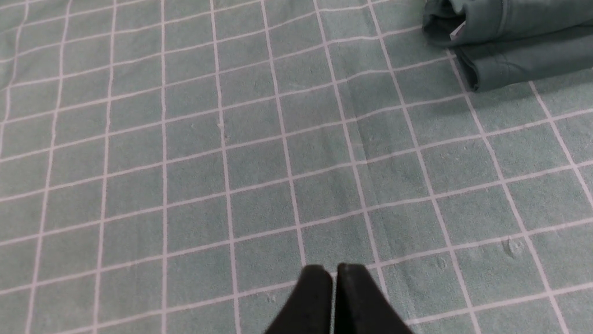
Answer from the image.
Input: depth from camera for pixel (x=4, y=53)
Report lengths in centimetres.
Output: 52.4
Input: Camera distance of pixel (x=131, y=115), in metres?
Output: 0.450
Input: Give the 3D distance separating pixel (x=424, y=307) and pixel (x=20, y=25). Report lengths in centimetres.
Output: 47.8
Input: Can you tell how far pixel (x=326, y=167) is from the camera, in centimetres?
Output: 38.4
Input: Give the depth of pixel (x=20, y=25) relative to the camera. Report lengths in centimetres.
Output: 54.3
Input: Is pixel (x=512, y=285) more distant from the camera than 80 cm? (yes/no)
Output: No
